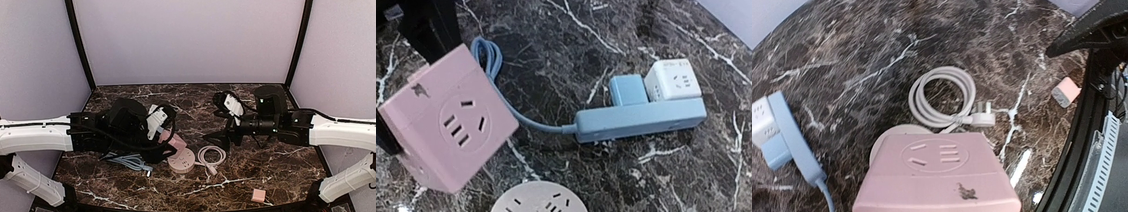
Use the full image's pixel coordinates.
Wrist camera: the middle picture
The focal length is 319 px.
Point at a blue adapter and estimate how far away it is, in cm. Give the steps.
Location: (626, 89)
Edge pixels: (610, 91), (645, 88)
Size in pixels = √((645 − 610)² + (91 − 88)²) = 35 px
Actual size ≈ 4.4 cm
Distance = focal length × actual size ÷ size in pixels = 319 × 4.4 ÷ 35 = 40.1 cm
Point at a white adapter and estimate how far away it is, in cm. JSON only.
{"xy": [675, 78], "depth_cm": 40.1}
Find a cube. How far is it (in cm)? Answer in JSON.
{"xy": [447, 117], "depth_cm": 15.1}
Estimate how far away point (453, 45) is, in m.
0.178
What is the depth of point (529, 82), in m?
0.460
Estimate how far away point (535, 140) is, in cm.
39.3
